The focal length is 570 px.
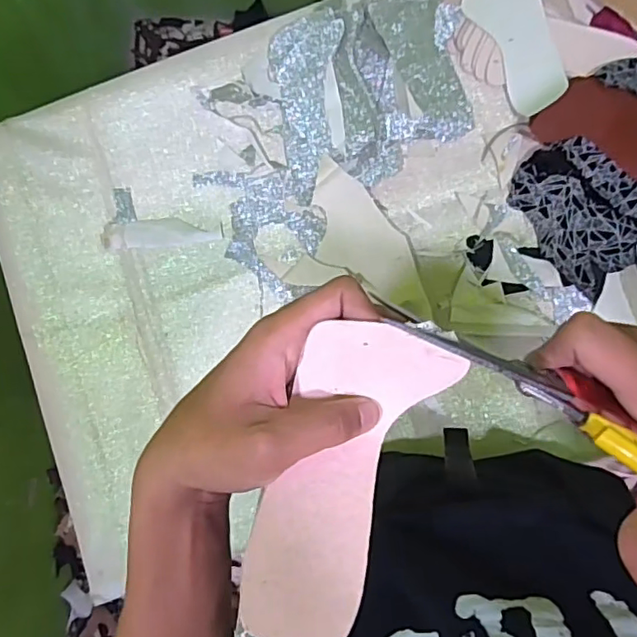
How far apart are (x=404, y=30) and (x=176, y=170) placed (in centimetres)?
31.0

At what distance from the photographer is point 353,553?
0.780ft

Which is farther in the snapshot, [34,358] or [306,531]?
[34,358]

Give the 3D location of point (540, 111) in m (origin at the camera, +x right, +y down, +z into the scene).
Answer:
(0.242, -0.225, 0.654)

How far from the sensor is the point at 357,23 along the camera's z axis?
2.216 ft

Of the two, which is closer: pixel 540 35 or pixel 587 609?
pixel 587 609

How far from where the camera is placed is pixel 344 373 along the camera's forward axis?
0.273m

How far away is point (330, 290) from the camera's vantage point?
0.882ft

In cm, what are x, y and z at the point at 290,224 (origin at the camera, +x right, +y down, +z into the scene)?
(-3.5, -11.1, 68.8)

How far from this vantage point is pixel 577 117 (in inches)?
25.36

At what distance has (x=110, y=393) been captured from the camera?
685 millimetres

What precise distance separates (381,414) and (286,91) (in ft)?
1.712

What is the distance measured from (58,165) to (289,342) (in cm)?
58.0

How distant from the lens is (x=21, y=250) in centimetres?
69.3

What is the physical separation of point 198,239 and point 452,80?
348 mm

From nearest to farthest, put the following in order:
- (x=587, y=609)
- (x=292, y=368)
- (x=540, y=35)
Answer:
(x=292, y=368)
(x=587, y=609)
(x=540, y=35)

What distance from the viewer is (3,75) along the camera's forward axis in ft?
3.317

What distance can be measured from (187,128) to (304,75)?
155 millimetres

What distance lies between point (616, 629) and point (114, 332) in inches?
23.43

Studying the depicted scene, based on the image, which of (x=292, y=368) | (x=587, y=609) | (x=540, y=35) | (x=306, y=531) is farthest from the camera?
(x=540, y=35)

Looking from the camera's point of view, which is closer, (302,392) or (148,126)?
(302,392)

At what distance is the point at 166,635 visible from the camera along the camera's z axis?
29.2cm

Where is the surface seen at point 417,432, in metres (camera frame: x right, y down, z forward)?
(0.114, 0.134, 0.662)
